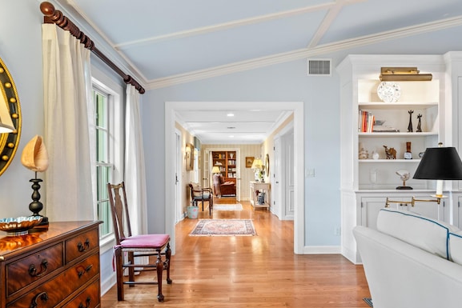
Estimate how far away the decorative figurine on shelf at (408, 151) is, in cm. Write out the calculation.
Edge pixels: (407, 141), (408, 159)
Physical size ≈ 24.5 cm
Size in the image = √((408 - 407)² + (159 - 141)²) = 18 px
Focal length ≈ 300 px
Depth = focal length × physical size / size in the image = 300 × 24.5 / 18 = 408.3 cm
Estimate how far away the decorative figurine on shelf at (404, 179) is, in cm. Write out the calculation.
Edge pixels: (404, 170), (404, 189)
Physical size ≈ 26.0 cm
Size in the image = 189 - 170 = 19 px
Depth = focal length × physical size / size in the image = 300 × 26.0 / 19 = 410.5 cm
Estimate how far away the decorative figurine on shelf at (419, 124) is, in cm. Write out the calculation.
Edge pixels: (419, 113), (419, 132)
Physical size ≈ 26.4 cm
Size in the image = 132 - 113 = 19 px
Depth = focal length × physical size / size in the image = 300 × 26.4 / 19 = 416.8 cm
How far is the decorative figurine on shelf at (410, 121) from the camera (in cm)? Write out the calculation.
Edge pixels: (410, 109), (410, 132)
Physical size ≈ 30.6 cm
Size in the image = 132 - 109 = 23 px
Depth = focal length × physical size / size in the image = 300 × 30.6 / 23 = 399.1 cm
